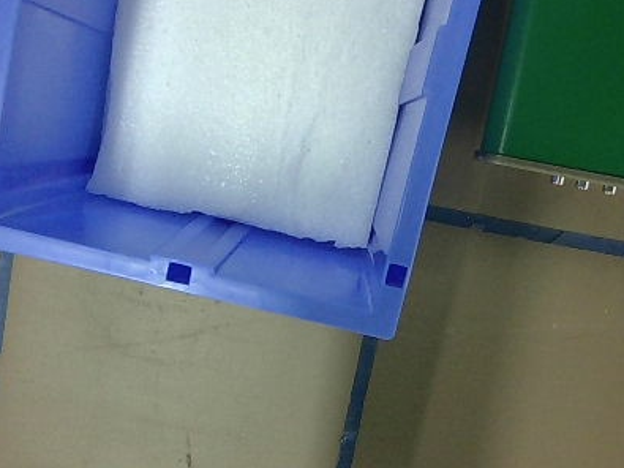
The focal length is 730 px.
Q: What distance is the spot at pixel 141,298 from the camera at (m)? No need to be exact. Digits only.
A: 0.47
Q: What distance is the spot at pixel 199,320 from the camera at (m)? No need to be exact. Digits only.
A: 0.47
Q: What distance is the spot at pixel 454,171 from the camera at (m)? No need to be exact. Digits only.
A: 0.45
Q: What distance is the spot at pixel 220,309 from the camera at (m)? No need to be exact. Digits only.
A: 0.47
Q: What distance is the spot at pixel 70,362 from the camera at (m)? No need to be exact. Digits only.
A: 0.48
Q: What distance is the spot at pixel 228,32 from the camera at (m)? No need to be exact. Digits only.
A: 0.41
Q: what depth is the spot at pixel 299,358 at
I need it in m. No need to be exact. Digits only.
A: 0.48
